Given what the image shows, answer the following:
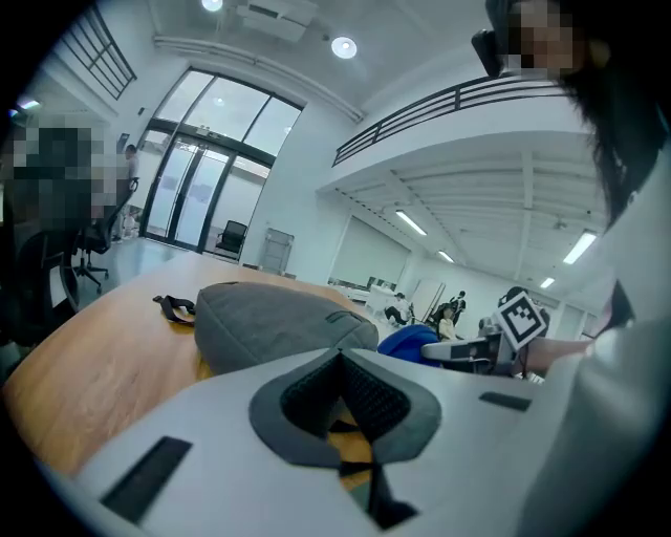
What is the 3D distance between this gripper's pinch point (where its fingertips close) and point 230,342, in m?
0.158

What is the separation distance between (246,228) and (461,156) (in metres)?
4.040

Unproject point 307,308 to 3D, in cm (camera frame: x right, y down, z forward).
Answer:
(-5.1, 6.5, 25.7)

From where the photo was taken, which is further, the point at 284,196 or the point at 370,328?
the point at 284,196

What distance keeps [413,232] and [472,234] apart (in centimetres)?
195.2

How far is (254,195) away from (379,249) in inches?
159.01

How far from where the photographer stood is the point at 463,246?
4084 mm

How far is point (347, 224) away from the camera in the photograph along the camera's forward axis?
14.287ft

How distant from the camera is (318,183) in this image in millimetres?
3677

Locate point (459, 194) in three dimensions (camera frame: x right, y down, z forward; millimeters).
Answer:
(1986, -1234, 2076)

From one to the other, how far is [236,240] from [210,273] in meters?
3.151

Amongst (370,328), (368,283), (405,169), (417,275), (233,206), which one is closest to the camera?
(370,328)

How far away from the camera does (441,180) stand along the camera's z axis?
199.7 cm

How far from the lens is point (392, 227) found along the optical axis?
517.4 centimetres

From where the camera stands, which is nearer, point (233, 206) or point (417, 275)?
point (233, 206)

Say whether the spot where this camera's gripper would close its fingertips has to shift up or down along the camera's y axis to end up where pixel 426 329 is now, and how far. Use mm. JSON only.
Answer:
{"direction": "down", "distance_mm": 53}

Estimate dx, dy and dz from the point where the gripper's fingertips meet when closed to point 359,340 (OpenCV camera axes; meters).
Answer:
(0.031, 0.079, 0.171)

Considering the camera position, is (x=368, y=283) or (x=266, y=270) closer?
(x=266, y=270)

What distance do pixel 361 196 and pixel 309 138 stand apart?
1996mm

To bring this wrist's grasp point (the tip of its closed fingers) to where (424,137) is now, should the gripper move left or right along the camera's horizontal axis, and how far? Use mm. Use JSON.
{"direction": "right", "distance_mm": 935}

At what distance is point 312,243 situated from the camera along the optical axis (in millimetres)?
4016

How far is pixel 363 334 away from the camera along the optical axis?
0.314 m

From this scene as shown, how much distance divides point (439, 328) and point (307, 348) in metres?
3.540

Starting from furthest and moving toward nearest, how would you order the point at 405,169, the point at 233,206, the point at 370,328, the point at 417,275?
the point at 417,275, the point at 233,206, the point at 405,169, the point at 370,328

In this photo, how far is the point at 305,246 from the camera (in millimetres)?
3939

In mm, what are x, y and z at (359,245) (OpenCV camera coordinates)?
(646, -739, 4838)

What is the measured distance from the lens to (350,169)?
8.234 feet
